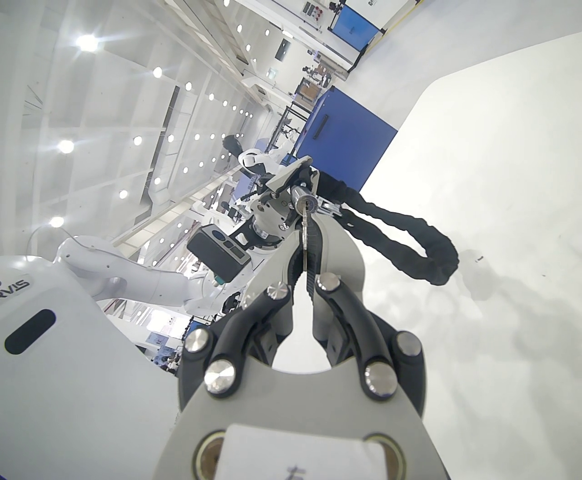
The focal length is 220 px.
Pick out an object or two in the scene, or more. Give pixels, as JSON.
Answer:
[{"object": "silver key", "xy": [305, 238]}, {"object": "keyhole", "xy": [306, 207]}]

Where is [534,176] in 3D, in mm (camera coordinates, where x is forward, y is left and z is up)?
(269, -316, 72)

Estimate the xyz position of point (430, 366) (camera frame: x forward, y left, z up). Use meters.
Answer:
(0.277, -0.177, -0.178)

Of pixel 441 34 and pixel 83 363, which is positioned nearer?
pixel 83 363

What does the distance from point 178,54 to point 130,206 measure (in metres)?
3.490

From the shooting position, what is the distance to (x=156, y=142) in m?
4.874

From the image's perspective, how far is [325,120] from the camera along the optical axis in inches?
42.99

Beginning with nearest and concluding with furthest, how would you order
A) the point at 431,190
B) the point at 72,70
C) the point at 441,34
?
the point at 431,190, the point at 441,34, the point at 72,70

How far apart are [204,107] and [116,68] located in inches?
107.28

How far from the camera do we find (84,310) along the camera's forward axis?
32.5cm

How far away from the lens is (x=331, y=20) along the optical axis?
4.769 metres

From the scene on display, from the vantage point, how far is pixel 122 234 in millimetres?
5034

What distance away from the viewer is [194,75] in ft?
16.547

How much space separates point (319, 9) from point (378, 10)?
1.630 m

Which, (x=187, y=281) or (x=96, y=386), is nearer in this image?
(x=96, y=386)

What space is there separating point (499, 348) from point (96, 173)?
17.846 ft

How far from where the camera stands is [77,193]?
3607mm

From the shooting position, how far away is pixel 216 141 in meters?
6.678
